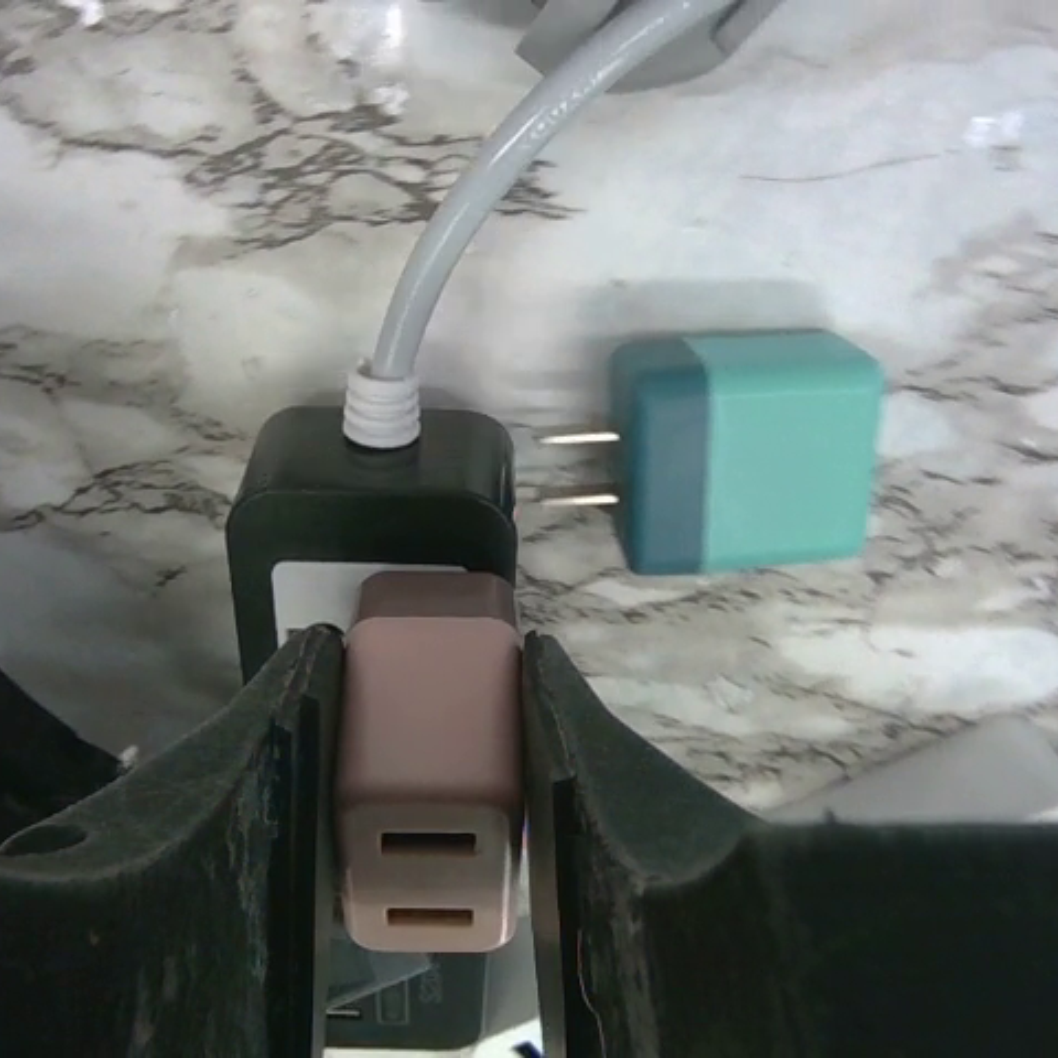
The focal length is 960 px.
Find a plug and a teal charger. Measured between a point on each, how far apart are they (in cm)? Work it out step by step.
Plug: at (347, 512), depth ≈ 15.5 cm
Teal charger: at (743, 408), depth ≈ 16.8 cm
Gap across the image ≈ 7.1 cm
Depth gap = 16.8 - 15.5 = 1.3 cm
Straight-line distance = sqrt(gap across the image^2 + depth gap^2) = sqrt(7.1^2 + 1.3^2) = 7.2 cm
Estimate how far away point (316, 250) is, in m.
0.18
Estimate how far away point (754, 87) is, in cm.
16.9
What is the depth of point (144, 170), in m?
0.17
